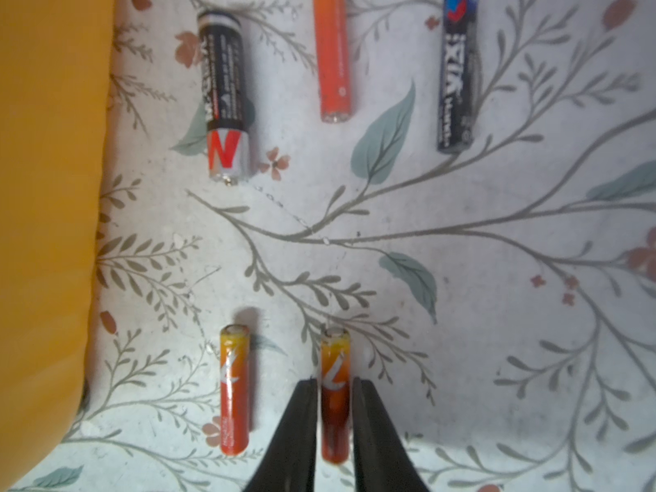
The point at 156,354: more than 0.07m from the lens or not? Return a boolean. true
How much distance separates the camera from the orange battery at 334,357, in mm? 91mm
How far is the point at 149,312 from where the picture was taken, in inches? 4.5in
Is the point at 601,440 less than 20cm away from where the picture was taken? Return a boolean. true
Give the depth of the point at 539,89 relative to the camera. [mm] 83mm
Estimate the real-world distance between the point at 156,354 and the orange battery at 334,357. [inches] 3.0in
